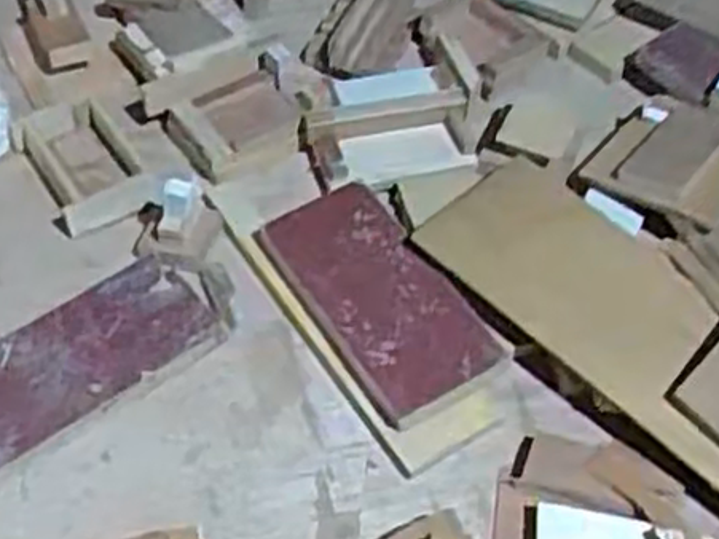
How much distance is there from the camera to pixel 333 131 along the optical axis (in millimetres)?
868

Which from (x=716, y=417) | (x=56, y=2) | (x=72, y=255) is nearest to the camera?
(x=716, y=417)

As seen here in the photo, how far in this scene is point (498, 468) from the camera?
708 millimetres

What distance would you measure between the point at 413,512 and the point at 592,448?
12.6 cm

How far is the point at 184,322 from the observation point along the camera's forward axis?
74.1cm

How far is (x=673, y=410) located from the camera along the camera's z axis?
2.282 feet

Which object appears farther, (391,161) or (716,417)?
(391,161)

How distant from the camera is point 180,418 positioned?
719 millimetres

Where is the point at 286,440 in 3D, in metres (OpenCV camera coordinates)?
(-0.050, 0.118, 0.723)

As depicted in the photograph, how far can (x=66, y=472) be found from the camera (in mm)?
693

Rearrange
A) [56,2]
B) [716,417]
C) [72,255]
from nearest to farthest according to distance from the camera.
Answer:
1. [716,417]
2. [72,255]
3. [56,2]

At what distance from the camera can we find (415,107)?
87.7cm

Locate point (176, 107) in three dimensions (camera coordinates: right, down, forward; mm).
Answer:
(-154, -136, 883)

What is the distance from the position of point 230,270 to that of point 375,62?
0.891 ft

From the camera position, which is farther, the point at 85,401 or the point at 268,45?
the point at 268,45

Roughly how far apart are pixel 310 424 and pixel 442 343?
109 millimetres

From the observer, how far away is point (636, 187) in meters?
0.831

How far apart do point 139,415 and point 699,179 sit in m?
0.456

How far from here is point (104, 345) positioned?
734mm

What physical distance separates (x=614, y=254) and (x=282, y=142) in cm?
28.3

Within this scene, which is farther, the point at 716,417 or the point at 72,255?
the point at 72,255

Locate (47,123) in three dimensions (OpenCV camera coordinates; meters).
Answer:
(-0.264, -0.123, 0.885)

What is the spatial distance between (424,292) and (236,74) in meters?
0.269
